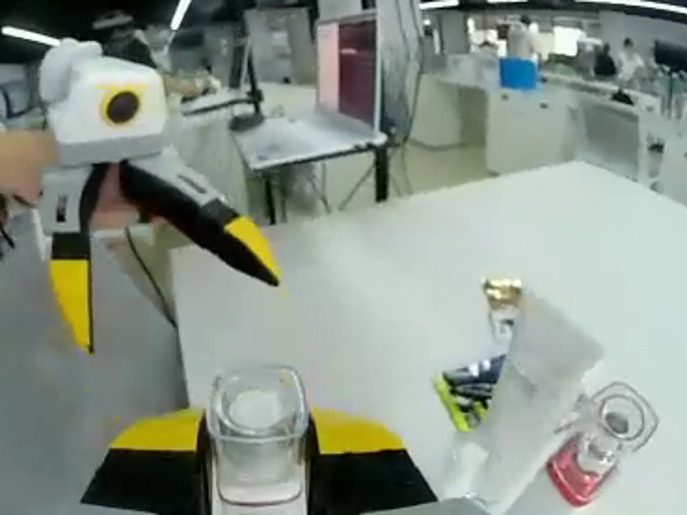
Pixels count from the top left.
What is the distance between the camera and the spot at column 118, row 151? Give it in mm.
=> 217
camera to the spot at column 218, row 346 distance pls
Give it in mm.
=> 434
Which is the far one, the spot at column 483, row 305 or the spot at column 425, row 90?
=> spot at column 425, row 90
